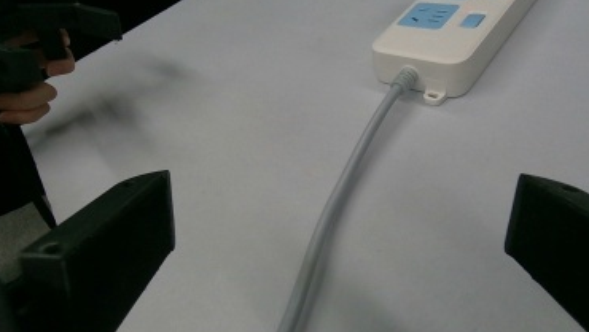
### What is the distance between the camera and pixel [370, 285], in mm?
Looks like 165mm.

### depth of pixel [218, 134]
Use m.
Roughly 0.284m from the viewpoint.

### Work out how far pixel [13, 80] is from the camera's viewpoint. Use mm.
Somewhere near 240mm.

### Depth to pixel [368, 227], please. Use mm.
Pixel [368, 227] sits about 184mm away.

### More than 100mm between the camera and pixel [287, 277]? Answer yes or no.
Yes

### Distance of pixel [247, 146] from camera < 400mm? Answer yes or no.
Yes

